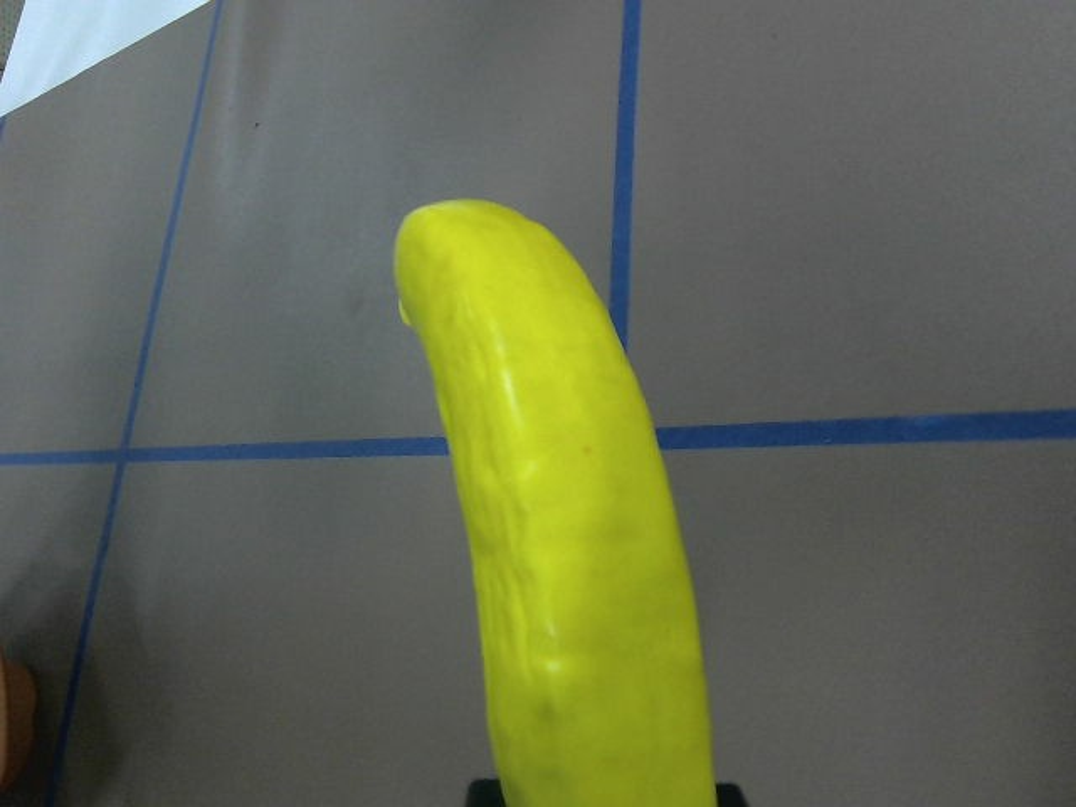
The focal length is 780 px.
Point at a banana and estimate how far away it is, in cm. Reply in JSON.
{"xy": [589, 622], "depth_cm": 11.0}
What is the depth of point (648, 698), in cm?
11.0
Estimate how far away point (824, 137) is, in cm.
32.9
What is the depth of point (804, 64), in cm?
34.2
